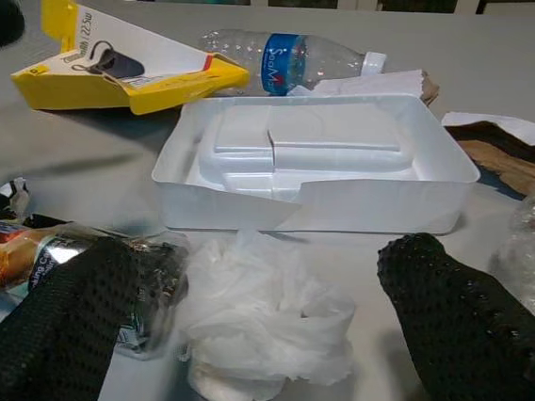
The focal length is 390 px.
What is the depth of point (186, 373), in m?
0.132
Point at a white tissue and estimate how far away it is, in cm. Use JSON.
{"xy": [259, 324], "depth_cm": 11.0}
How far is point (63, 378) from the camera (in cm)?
6.4
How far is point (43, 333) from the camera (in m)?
0.061
